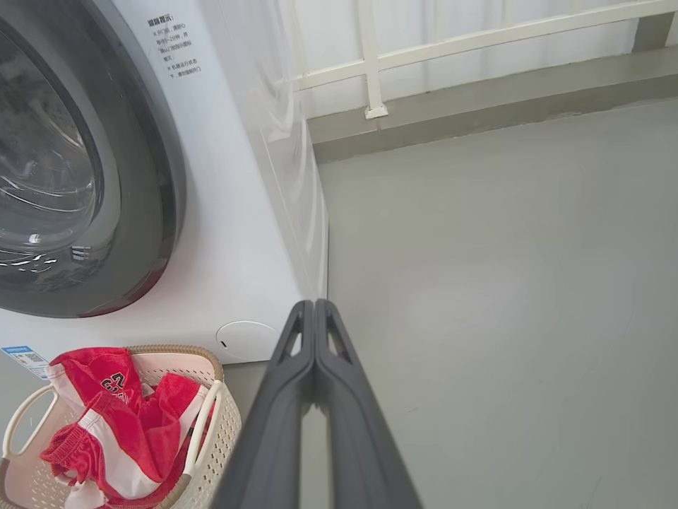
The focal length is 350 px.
is the red clothes seen at 133,431 behind the spot at pixel 639,47 depth-wise
Options: No | Yes
No
Find the depth of the spot at pixel 222,165.
Options: 36cm | 68cm
36cm
What's the camera depth reading for the washing machine door seen at 140,170?
Options: 5cm | 33cm | 9cm | 18cm
33cm
Estimate, in the real 3D scene, the distance from the washing machine door seen at 140,170 to the red clothes seen at 133,431.
Options: 33cm | 8cm | 21cm | 13cm
33cm
Is the spot at pixel 673,247 farther from the camera than the spot at pixel 516,163?
Options: No | Yes
No
Tell me the distance from the viewpoint to the spot at pixel 568,285.
Options: 94cm | 137cm | 64cm
64cm
how far the spot at pixel 40,150 from the basket seen at 223,426
Options: 20cm | 41cm
41cm
